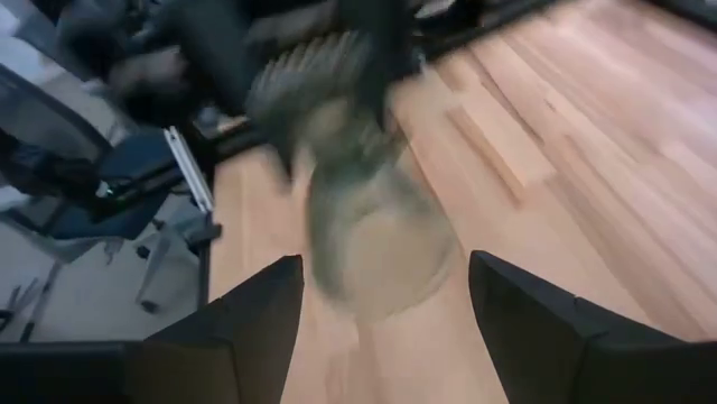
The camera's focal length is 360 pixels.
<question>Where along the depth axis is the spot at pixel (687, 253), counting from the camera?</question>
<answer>About 31.9 cm</answer>
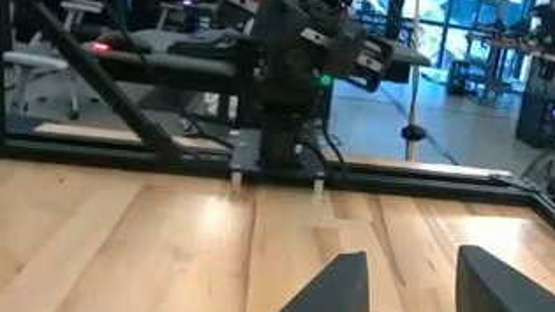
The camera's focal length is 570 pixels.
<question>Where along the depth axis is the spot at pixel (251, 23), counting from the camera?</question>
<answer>About 57.7 cm</answer>
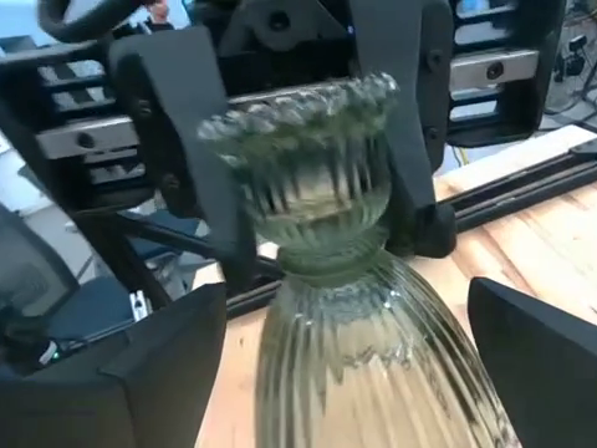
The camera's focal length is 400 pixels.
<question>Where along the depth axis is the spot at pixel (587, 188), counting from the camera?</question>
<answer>About 56.7 cm</answer>
